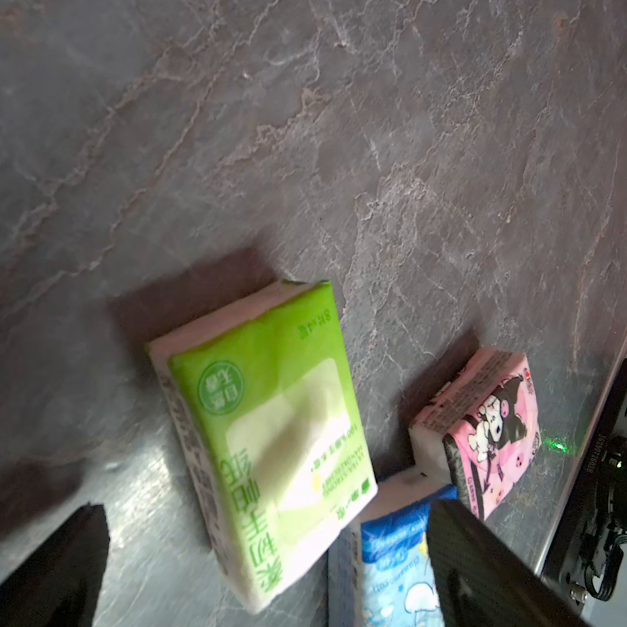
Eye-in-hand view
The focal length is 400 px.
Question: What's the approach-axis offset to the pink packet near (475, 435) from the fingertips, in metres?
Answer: Roughly 0.064 m ahead of the tips.

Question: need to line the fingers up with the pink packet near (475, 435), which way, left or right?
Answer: Right, that's it.

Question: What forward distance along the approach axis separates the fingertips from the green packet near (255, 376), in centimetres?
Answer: 2.0 cm ahead.

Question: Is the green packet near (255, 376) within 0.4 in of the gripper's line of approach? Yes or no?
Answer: No.

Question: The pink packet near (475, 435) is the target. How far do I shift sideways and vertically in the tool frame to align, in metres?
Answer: Move 0.088 m right and 0.038 m down.

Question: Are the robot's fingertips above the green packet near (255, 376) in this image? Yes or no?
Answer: No.

